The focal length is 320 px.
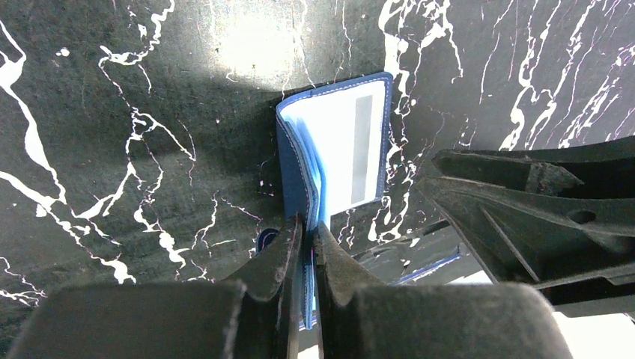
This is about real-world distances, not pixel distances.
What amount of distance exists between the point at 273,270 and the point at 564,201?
0.144 m

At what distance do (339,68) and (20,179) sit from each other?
172 millimetres

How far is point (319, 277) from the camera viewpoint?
80mm

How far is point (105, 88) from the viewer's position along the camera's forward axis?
0.476 feet

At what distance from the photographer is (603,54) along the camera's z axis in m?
0.297

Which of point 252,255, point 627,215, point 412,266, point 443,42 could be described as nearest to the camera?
point 627,215

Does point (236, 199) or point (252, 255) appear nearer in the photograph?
point (236, 199)

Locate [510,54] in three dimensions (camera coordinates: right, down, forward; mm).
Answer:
(151, -97, 244)

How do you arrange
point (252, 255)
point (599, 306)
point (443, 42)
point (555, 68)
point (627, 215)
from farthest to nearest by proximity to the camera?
point (555, 68)
point (252, 255)
point (443, 42)
point (599, 306)
point (627, 215)

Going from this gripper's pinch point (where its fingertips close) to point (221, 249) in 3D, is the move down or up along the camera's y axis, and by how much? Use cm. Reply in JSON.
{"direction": "down", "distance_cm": 3.0}

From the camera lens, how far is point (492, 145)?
30.1 cm

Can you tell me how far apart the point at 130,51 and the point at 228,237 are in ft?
0.427

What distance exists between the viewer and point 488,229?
0.182 m

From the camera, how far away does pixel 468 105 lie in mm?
255

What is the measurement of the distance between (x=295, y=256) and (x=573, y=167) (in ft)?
0.539

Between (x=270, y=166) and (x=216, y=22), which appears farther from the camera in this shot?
(x=270, y=166)

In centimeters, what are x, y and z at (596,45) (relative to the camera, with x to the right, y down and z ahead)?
(25.2, -12.1, 28.3)

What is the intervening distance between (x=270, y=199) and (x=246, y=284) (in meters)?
0.151

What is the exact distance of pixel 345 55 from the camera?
0.612 feet

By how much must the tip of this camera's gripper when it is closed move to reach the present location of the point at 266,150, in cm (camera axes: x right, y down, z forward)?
(-2.5, -3.7, 5.1)

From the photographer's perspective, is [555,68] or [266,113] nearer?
[266,113]

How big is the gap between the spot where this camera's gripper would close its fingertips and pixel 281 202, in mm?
81

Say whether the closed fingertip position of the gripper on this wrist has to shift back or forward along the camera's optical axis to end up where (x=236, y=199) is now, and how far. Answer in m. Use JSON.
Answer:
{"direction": "forward", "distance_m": 0.062}

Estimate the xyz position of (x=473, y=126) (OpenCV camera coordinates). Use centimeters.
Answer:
(13.8, -4.8, 27.3)

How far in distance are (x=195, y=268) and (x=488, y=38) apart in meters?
0.264

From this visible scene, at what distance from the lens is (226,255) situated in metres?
0.236

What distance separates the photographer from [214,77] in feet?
0.534
